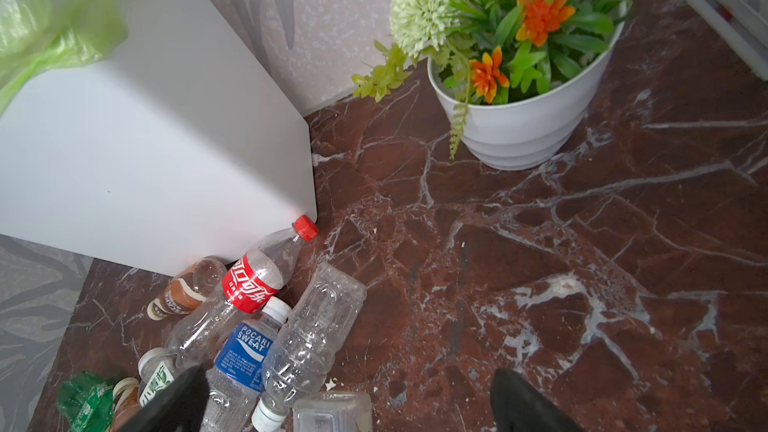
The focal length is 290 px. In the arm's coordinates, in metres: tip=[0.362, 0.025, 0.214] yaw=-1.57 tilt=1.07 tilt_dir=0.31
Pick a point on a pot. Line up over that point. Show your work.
Pot: pixel (514, 135)
Going straight down, the gripper lands at: (459, 387)
Offset right in the image ≈ 0.090 m
Offset up in the image ≈ 0.162 m
Image right, in the arm's axes = (cos(yaw), sin(yaw)) = (cos(-1.57), sin(-1.57)) = (0.001, -1.000)
Image up, in the arm's axes = (-sin(yaw), cos(yaw)) = (1.000, 0.001)
Move = offset right × image right + offset up × image up = 0.090 × (0.001, -1.000) + 0.162 × (1.000, 0.001) = (0.162, -0.090) m
New position = tip + move = (0.362, 0.025) + (0.162, -0.090) = (0.524, -0.065) m
Distance to move = √(0.162² + (-0.090)²) = 0.185 m
Lined up to begin with (within 0.02 m)? 0.185 ≥ 0.02, so no
